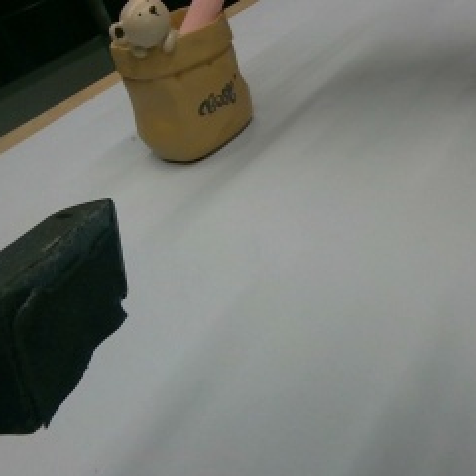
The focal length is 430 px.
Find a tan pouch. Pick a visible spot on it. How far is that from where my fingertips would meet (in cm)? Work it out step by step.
Where the fingertips would meet: pixel (326, 245), depth: about 11.2 cm
Tan pouch: pixel (187, 84), depth: about 26.4 cm
Ahead = object depth - fingertip depth = 26.4 - 11.2 = 15.2 cm
Right of the fingertips: about -7.2 cm
Down from the fingertips: about -9.7 cm
Distance = sqrt(ahead^2 + right^2 + down^2) = sqrt(15.2^2 + (-7.2)^2 + (-9.7)^2) = 19.4 cm
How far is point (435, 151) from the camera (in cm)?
25.0
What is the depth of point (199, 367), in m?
0.175
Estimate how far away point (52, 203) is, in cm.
29.8
